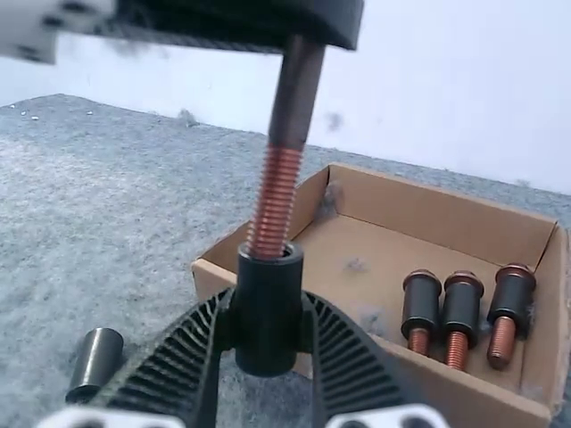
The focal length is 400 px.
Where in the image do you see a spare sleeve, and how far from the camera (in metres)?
(93,362), 0.179 metres

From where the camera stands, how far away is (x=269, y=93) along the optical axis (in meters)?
0.447

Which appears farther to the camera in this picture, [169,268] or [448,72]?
[448,72]

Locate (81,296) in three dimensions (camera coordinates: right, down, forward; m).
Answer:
(-0.120, 0.046, 0.228)

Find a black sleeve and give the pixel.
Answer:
(269, 286)

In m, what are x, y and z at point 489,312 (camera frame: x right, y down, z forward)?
(0.101, 0.051, 0.209)

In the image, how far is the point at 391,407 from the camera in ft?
0.251

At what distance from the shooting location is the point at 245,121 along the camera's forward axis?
0.479 metres

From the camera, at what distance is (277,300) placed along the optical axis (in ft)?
0.355

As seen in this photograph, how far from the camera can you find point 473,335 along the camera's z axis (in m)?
0.196

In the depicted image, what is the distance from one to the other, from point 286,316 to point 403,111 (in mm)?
326

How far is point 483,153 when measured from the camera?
0.376 m

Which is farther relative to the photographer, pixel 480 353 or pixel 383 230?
pixel 383 230

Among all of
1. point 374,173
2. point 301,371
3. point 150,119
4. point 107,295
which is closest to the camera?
point 301,371

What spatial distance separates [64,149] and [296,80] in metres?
0.412

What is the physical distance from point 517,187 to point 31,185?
428mm

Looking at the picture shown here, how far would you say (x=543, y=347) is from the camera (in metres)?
0.171

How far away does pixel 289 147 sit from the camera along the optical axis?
0.307 feet

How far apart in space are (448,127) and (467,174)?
50 mm

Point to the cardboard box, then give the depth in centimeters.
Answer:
[445, 219], 26.7 centimeters
